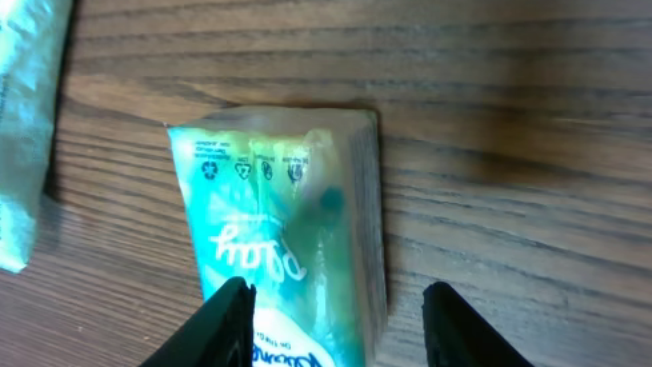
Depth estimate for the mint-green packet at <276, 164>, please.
Approximately 10.0 centimeters.
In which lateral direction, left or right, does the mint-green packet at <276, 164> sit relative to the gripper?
Left.
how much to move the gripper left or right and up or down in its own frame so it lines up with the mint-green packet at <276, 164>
1.7 centimeters left, 2.5 centimeters up.
